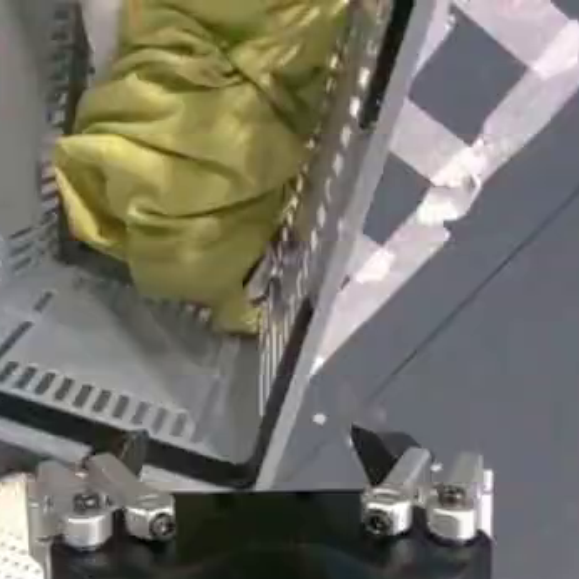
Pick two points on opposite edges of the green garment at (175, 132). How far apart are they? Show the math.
True size ≈ 18.2 cm
Edge pixels: (79, 103), (302, 171)
Apparent size = √((302 - 79)² + (171 - 103)²) = 233 px
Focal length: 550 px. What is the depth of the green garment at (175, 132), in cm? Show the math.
Distance from the camera = focal length × true size / apparent size = 550 × 18.2 / 233 = 43.0 cm
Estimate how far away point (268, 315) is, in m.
0.481
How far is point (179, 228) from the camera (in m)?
0.437
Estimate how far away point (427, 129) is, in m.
0.480
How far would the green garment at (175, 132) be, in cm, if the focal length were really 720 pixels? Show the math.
Distance from the camera = focal length × true size / apparent size = 720 × 18.2 / 233 = 56.2 cm
